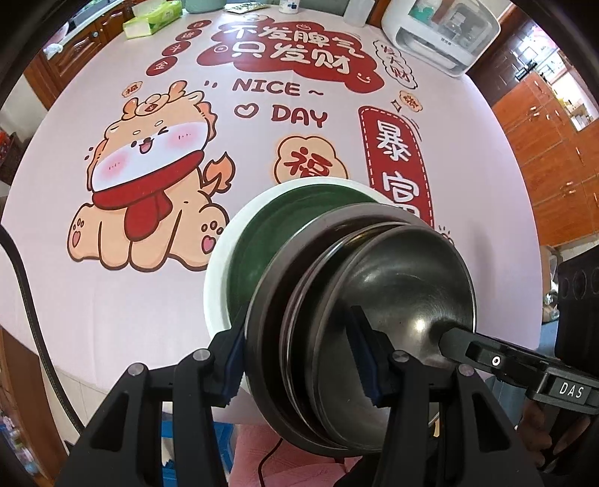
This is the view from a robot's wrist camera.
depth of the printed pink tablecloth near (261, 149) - 0.231 meters
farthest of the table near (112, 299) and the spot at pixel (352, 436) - The table near (112, 299)
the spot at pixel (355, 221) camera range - 0.112 meters
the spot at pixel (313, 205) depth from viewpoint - 0.192 meters
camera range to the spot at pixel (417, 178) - 0.265 meters
